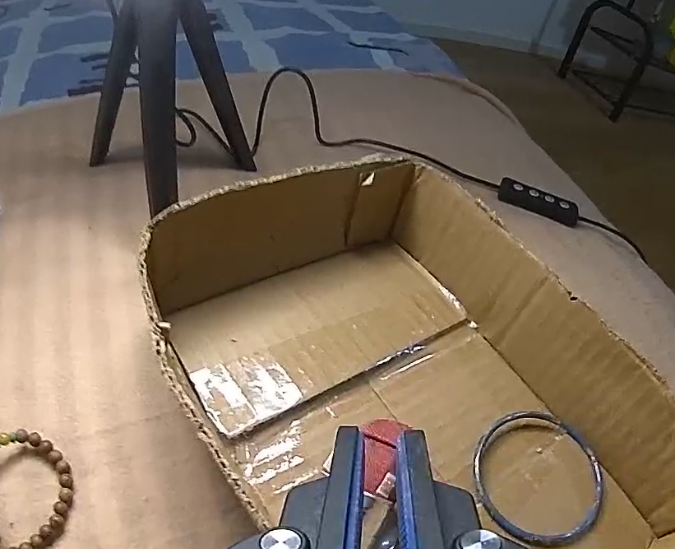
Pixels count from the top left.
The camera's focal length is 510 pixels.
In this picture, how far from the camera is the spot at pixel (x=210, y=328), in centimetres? 24.8 centimetres
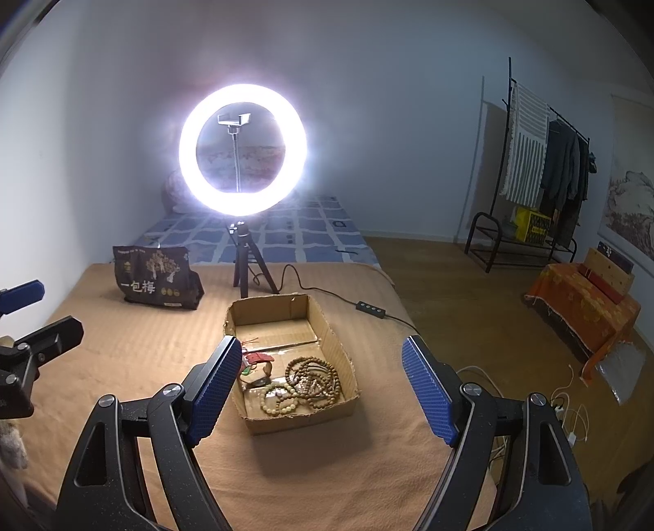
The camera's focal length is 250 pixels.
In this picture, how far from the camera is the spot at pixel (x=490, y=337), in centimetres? 95.8 centimetres
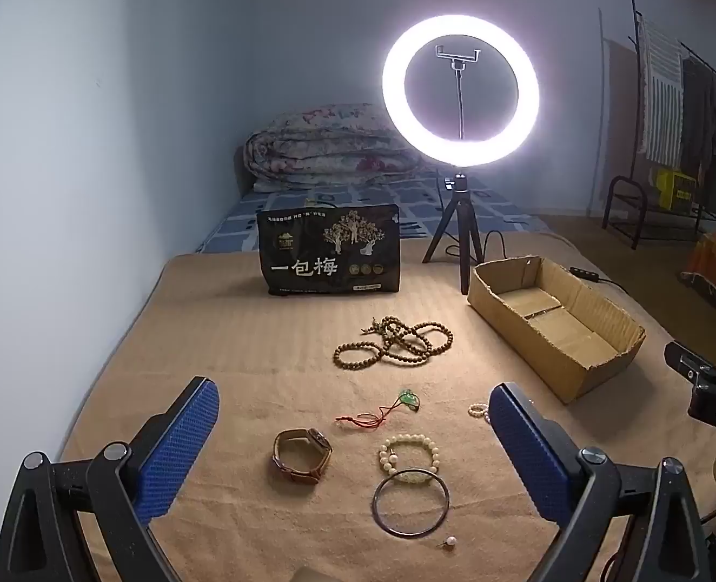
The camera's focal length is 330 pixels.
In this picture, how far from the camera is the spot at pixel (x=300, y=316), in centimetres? 51.8 centimetres
